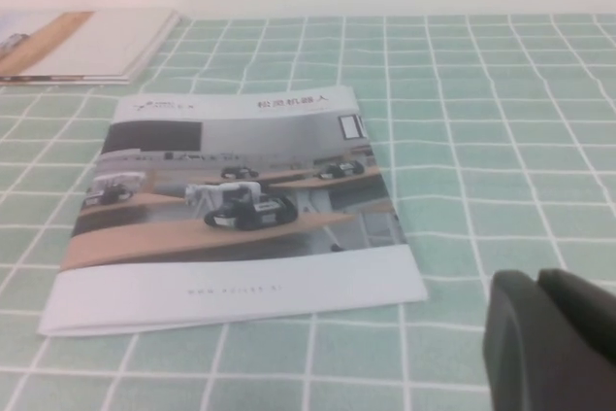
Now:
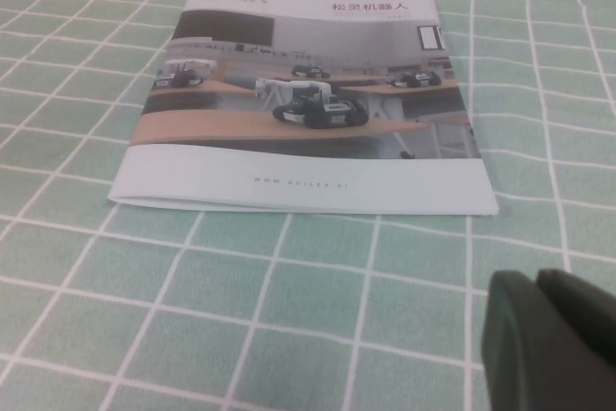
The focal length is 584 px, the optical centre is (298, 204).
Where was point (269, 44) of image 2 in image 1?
[197, 149]
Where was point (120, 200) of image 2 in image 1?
[51, 333]
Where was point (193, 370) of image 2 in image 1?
out of view
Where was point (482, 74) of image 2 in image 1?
[402, 157]
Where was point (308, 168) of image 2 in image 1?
[242, 273]
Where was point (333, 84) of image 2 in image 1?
[262, 182]
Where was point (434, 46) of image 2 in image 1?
[355, 134]
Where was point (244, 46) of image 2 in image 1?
[173, 153]
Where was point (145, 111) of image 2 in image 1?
[74, 233]
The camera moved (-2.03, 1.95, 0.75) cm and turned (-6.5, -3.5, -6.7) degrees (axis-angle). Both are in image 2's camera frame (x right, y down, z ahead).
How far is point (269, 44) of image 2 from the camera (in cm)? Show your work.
Match in image 1: (197, 149)
Lens distortion: small
Corrected for the turn = (197, 149) rotated by (6.5, 3.5, 6.7) degrees = (243, 72)
Parallax in y = 72 - 44 = 28 px
Pixels from centre = 72 - 204 = -132 px
Depth = (focal length · move down - pixels from centre · move ahead) / parallax = (584 · 1.95 - (-132) · 0.75) / 28 = (1138.8 - (-99)) / 28 = 1237.8 / 28 = 44.2 cm
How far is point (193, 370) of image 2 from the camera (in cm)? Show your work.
Match in image 1: out of view, so can't triangulate
Depth ≈ 24.9 cm
